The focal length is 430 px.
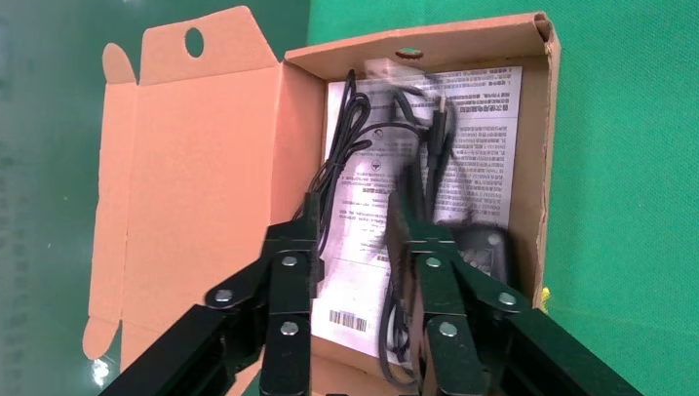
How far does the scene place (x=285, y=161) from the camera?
30.5 centimetres

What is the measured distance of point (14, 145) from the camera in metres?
0.557

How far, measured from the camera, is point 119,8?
46.1 centimetres

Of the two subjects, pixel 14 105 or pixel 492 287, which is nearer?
pixel 492 287

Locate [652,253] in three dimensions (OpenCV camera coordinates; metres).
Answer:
(0.151, 0.028, 0.218)

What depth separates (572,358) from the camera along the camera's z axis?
90 millimetres

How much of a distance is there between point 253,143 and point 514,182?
177 millimetres

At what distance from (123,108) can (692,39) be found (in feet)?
1.427

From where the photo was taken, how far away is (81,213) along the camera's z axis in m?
0.486

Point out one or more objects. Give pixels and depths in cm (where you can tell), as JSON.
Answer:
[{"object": "white printed sheet", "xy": [485, 147], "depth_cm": 25.4}, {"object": "thin black data cable", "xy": [385, 330]}]

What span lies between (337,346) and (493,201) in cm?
15.7

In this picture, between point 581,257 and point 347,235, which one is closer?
point 581,257

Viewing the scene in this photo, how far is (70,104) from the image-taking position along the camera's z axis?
50.4 cm

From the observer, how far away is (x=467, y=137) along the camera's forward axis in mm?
259

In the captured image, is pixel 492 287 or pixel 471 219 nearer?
pixel 492 287

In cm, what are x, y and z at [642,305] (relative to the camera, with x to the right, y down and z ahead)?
(14.9, 5.5, 22.1)

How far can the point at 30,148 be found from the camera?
54.3 centimetres

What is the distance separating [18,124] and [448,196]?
59.4 centimetres
